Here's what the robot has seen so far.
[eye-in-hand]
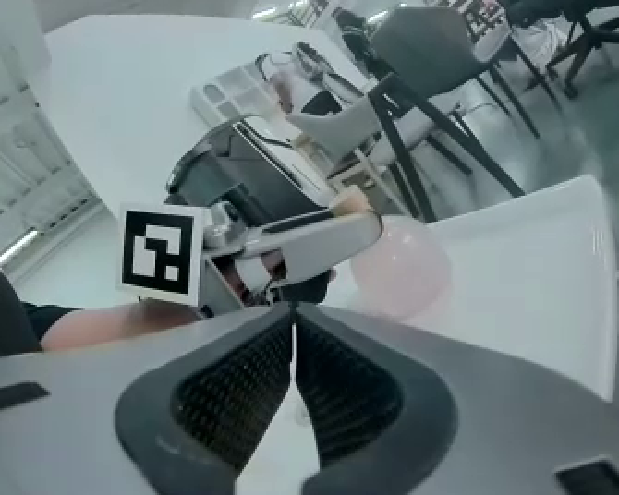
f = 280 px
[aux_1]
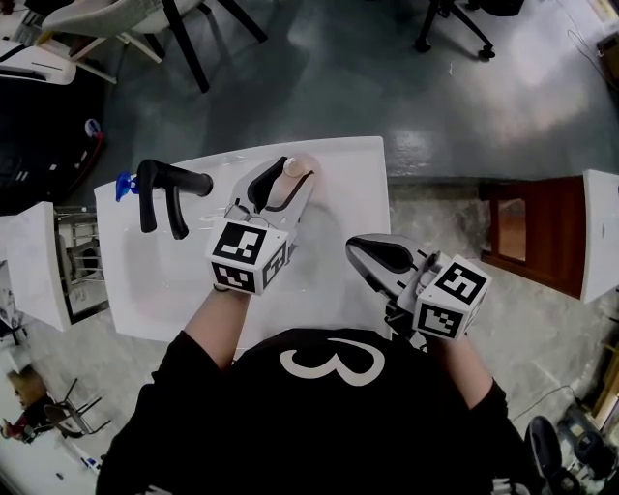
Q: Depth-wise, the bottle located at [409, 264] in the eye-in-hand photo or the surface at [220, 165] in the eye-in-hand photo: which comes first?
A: Closer: the bottle located at [409, 264] in the eye-in-hand photo
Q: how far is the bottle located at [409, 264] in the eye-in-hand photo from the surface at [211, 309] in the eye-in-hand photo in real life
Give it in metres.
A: Somewhere around 0.15 metres.
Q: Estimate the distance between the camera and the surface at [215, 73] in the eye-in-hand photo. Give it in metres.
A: Estimated at 2.63 metres.
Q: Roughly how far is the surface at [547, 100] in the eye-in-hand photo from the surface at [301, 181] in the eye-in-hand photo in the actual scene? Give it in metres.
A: approx 1.42 metres
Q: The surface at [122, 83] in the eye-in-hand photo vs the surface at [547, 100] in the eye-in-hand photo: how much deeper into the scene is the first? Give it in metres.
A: Just about 0.98 metres.
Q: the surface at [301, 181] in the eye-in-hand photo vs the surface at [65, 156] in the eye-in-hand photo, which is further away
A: The surface at [65, 156] in the eye-in-hand photo sits farther back.
